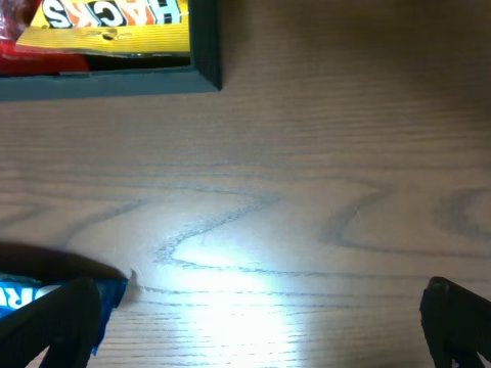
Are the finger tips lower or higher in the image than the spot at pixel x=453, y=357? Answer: higher
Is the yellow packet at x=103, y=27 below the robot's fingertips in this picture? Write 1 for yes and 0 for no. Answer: 0
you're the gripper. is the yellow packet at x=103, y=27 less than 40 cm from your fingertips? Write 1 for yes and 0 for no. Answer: 1
